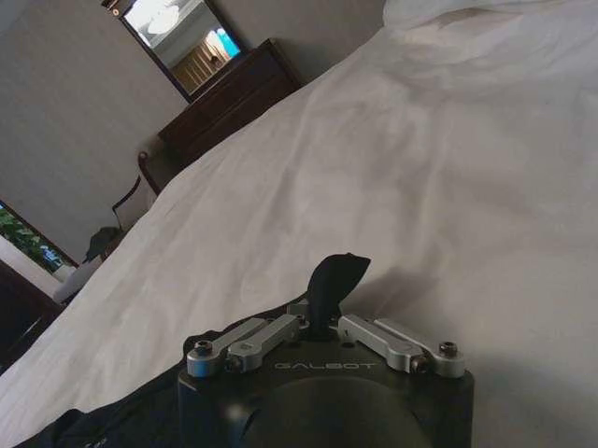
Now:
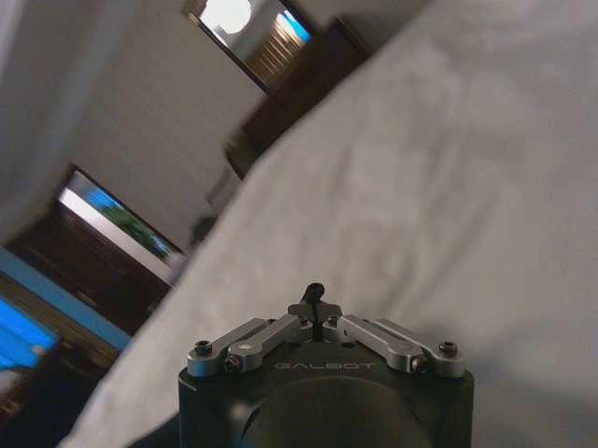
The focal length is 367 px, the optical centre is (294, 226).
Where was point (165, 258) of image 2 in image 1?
[56, 271]
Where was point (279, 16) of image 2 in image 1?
[210, 31]
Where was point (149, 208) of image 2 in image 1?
[40, 213]
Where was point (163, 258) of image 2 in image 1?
[54, 271]
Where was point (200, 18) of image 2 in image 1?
[125, 16]
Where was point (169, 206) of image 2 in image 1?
[67, 213]
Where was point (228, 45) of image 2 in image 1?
[152, 47]
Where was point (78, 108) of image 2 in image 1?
out of view
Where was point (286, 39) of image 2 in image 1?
[215, 54]
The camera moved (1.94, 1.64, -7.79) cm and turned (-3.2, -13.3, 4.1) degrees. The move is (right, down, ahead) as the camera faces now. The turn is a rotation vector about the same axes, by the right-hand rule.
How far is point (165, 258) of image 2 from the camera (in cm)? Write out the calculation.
Same point in image 1: (56, 271)
Lens distortion: small
With the camera's turn undone = (56, 271) rotated by (3.2, 13.3, -4.1) degrees = (166, 259)
Shift in x = 166 - 165 = 1 px, too small to triangulate
Estimated depth ≈ 584.0 cm
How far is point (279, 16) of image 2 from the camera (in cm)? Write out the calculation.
Same point in image 1: (210, 31)
Lens distortion: small
With the camera's turn undone = (210, 31) rotated by (3.2, 13.3, -4.1) degrees = (281, 14)
Shift in x = 281 - 279 = 2 px, too small to triangulate
Estimated depth ≈ 304.0 cm
